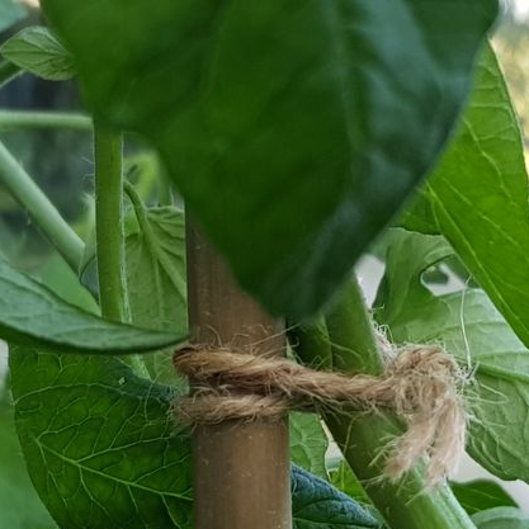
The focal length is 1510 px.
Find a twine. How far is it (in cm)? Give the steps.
Pixel: (335, 391)
Edges: (178, 371), (464, 416)
Size in pixels = sqrt((464 - 178)^2 + (416 - 371)^2) = 290 px
Physical size: about 4.5 cm
Distance = focal length * physical size / size in pixels = 1510 * 4.5 / 290 = 23.4 cm
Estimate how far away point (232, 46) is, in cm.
17.3
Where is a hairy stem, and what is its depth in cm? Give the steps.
Pixel: (111, 223)
Edges: (105, 130), (113, 320)
Size in pixels = sqrt((113 - 105)^2 + (320 - 130)^2) = 190 px
Physical size: about 3.2 cm
Distance = focal length * physical size / size in pixels = 1510 * 3.2 / 190 = 25.4 cm
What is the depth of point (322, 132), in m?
0.17
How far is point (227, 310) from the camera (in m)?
0.23
